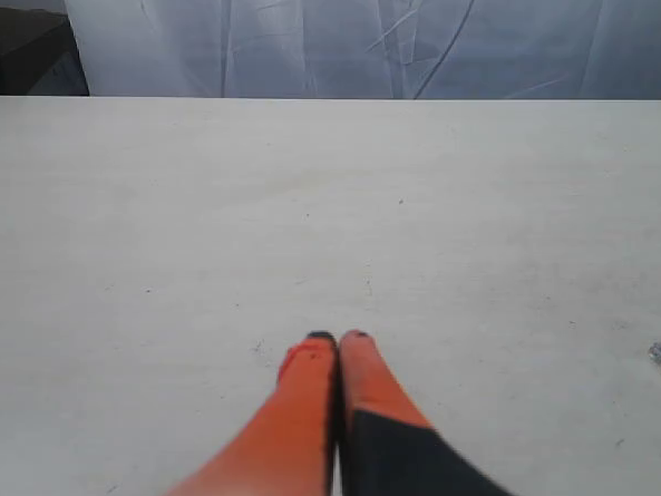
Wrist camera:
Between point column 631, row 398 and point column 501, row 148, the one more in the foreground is point column 631, row 398.
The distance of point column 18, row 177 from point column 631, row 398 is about 51 cm.
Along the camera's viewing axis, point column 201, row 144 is 56 cm out.
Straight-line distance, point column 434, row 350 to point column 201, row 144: 34 cm.
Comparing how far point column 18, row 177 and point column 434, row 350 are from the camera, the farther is point column 18, row 177.
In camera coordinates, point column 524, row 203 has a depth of 48 cm.
